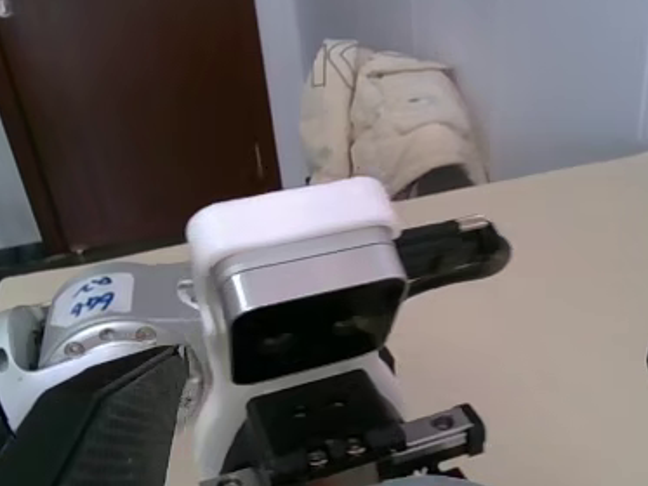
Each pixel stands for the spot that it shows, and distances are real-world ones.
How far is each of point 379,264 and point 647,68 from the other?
0.830m

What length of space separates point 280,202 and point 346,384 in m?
0.057

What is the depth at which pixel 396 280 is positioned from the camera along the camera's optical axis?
0.145m

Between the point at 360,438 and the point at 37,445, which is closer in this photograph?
the point at 37,445

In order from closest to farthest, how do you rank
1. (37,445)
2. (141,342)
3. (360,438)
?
(37,445) → (360,438) → (141,342)

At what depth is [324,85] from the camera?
1.278 meters

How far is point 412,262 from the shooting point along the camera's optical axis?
16.9 cm

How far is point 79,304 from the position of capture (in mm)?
233

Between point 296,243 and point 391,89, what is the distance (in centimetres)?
116.3

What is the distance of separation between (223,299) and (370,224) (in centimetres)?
3.5

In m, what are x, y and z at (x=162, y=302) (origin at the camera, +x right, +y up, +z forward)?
(-0.054, -0.020, 0.233)

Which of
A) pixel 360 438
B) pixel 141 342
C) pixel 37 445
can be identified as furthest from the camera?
pixel 141 342

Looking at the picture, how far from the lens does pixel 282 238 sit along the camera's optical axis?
0.468ft

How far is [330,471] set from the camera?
0.158m

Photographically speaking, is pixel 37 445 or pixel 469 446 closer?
pixel 37 445

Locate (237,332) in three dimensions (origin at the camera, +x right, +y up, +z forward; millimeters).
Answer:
(-18, -18, 142)

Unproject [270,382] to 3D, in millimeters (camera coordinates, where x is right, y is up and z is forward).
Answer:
(-13, -35, 171)

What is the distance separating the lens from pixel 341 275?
14.2cm

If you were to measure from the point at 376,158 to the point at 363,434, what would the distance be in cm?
105.0

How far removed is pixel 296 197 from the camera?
149mm

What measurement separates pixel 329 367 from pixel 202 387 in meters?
0.065

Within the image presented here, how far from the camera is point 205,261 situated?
5.56 inches
